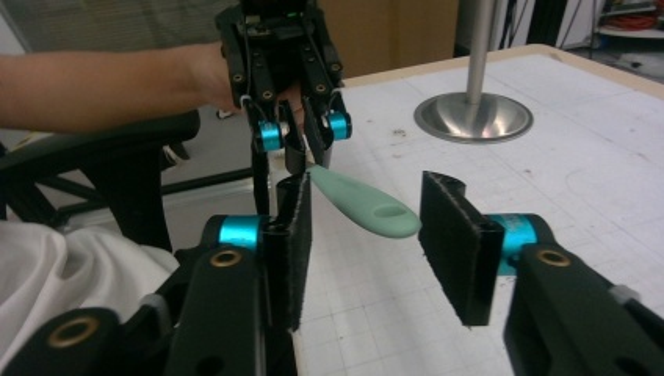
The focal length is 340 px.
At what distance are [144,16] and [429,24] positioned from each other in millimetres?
1785

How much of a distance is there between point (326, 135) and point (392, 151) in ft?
0.776

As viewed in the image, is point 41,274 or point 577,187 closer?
point 41,274

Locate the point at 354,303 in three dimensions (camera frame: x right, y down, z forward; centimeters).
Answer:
(1.7, 8.5, 25.0)

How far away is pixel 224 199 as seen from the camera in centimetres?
140.2

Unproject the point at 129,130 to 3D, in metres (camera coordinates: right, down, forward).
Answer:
(-0.246, -0.069, 0.411)

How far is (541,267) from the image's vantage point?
62 mm

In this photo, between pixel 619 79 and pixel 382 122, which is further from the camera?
pixel 619 79

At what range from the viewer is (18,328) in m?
0.241

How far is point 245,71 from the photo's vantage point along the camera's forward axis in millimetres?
205

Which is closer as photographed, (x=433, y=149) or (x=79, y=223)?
(x=433, y=149)

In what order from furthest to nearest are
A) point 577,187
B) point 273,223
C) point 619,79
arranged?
point 619,79 → point 577,187 → point 273,223

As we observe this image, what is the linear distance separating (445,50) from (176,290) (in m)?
2.103

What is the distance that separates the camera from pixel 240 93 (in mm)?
203

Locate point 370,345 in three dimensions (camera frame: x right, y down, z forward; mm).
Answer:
(25, 104, 223)

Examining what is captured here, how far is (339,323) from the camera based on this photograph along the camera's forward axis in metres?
0.238

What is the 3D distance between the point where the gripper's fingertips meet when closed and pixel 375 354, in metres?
0.147

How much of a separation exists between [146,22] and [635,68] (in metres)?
3.132

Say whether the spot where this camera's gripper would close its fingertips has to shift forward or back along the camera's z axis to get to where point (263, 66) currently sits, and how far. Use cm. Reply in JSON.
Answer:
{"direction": "forward", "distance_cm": 9.5}

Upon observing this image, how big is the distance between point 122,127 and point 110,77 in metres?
0.099

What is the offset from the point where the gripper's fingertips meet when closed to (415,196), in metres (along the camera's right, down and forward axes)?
(0.074, 0.003, 0.225)

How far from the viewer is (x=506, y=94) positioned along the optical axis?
1.630 feet

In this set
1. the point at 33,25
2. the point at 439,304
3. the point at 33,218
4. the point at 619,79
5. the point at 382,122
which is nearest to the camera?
the point at 439,304

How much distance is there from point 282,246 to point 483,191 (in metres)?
0.303

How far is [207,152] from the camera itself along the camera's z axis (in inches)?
67.88

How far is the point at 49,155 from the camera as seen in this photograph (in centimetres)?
40.3

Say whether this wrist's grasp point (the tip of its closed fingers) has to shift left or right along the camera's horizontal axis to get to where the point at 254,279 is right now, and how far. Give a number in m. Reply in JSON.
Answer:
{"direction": "left", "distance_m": 0.023}
